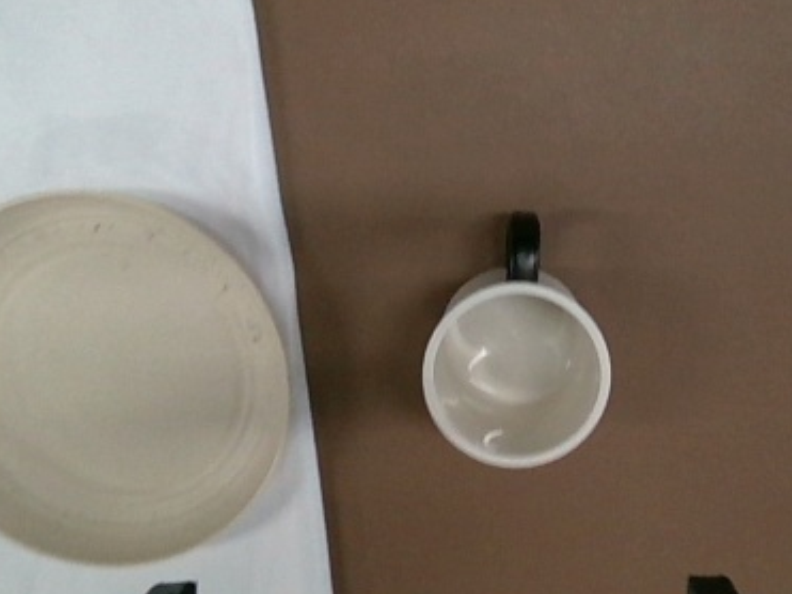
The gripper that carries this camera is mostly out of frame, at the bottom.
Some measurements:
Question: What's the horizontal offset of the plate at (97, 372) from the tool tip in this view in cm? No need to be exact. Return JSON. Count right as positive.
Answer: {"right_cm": -23}

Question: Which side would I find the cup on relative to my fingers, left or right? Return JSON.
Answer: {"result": "right"}

